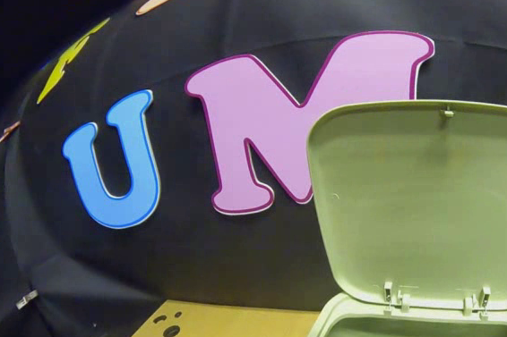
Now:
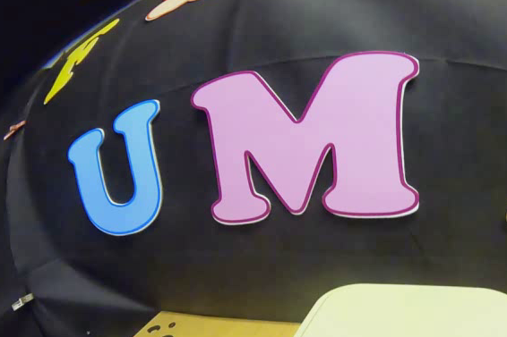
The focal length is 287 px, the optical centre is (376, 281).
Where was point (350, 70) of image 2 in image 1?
[358, 50]
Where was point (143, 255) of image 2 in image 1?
[145, 247]
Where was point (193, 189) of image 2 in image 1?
[192, 180]
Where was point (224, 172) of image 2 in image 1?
[223, 160]
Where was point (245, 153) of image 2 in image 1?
[245, 140]
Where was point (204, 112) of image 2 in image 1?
[200, 99]
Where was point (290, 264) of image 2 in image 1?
[297, 254]
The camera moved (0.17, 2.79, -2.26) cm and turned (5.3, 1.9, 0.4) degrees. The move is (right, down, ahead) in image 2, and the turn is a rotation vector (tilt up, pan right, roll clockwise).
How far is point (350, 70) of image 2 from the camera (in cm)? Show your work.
Same point in image 1: (358, 50)
Lens distortion: too large to triangulate
Estimated depth ≈ 28.3 cm
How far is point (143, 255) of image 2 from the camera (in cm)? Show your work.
Same point in image 1: (145, 247)
Lens distortion: too large to triangulate
Estimated depth ≈ 49.3 cm
